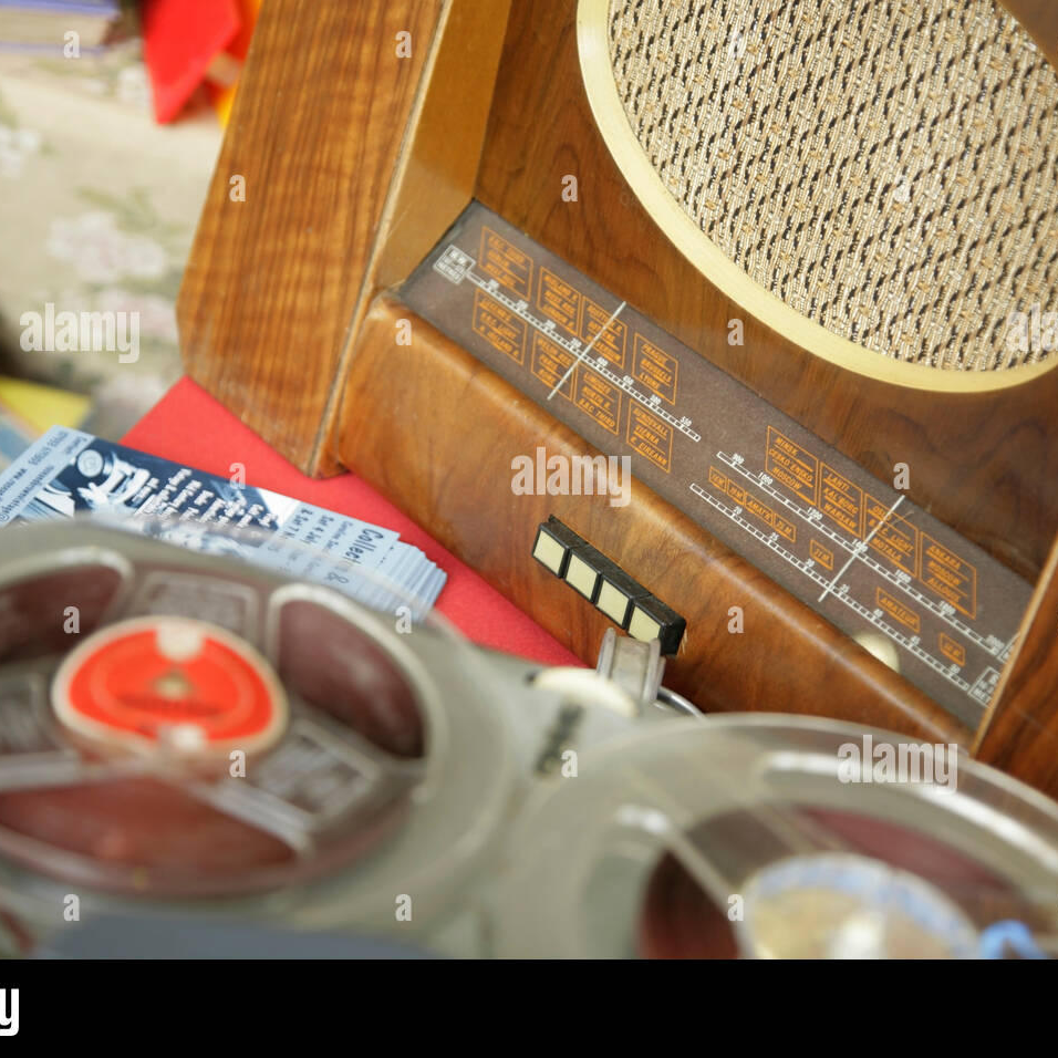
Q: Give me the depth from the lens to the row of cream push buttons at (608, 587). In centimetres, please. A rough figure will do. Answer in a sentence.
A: The range from the camera to the row of cream push buttons at (608, 587) is 57 cm.
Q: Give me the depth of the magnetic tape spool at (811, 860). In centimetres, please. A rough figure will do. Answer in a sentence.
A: The range from the camera to the magnetic tape spool at (811, 860) is 41 cm.
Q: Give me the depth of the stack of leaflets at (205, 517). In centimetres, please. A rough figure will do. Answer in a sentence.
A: The range from the camera to the stack of leaflets at (205, 517) is 61 cm.
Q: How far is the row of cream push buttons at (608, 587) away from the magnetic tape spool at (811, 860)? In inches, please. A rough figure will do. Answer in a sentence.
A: The distance separating the row of cream push buttons at (608, 587) and the magnetic tape spool at (811, 860) is roughly 7 in.
